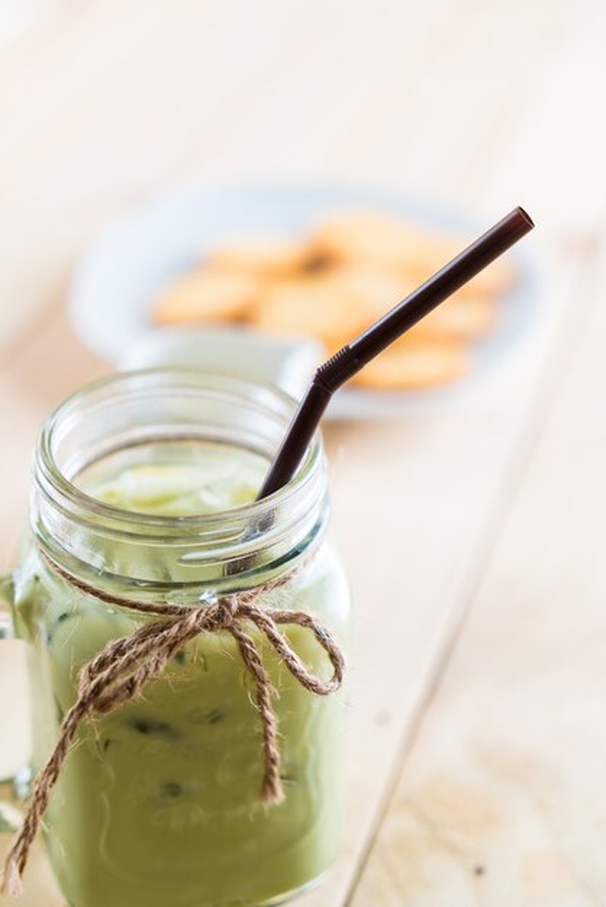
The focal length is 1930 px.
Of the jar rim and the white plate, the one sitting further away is the white plate.
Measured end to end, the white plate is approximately 17.5 cm.
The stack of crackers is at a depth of 70.3 cm.
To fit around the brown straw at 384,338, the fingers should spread 0.5 cm.
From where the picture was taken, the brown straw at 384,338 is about 45.6 cm away.
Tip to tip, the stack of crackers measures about 12.1 cm.
